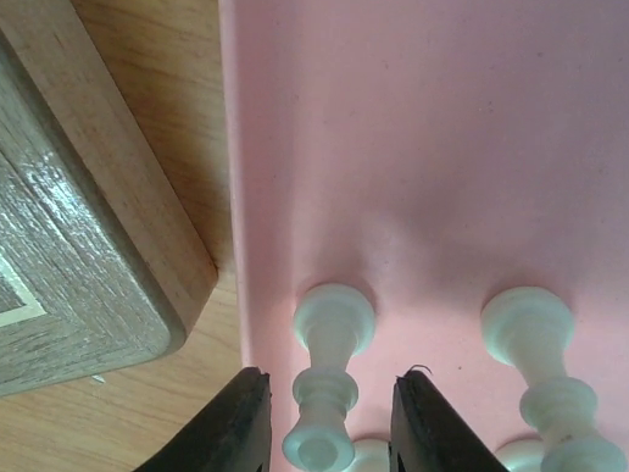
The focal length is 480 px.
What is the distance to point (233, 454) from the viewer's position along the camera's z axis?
6.2 centimetres

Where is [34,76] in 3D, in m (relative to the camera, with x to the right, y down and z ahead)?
(-0.045, -0.026, 0.077)

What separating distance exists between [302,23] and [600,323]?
9.1cm

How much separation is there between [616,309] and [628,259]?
1.3cm

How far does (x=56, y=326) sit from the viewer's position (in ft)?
0.321

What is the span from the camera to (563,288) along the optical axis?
103 millimetres

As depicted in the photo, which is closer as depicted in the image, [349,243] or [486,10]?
[486,10]

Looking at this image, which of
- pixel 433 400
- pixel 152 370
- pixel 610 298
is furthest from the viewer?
pixel 152 370

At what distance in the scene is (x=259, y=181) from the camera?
0.323 ft

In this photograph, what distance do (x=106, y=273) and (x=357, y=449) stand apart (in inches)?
3.35

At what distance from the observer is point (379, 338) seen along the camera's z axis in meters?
0.116

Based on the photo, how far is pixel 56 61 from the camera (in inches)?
3.25

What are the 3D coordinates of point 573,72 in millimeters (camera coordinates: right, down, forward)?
(46, -29, 82)

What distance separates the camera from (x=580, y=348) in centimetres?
11.0

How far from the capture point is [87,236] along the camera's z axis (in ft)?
0.283

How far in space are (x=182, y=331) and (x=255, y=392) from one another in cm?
2.7

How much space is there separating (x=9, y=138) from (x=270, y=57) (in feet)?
0.150

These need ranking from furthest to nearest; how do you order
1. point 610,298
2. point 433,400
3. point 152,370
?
1. point 152,370
2. point 610,298
3. point 433,400

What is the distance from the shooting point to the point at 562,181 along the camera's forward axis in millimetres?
91

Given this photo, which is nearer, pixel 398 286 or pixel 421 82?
pixel 421 82

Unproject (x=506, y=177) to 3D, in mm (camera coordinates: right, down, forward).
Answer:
(38, -12, 92)

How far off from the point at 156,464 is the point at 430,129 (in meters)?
0.070

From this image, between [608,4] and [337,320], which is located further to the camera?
[337,320]
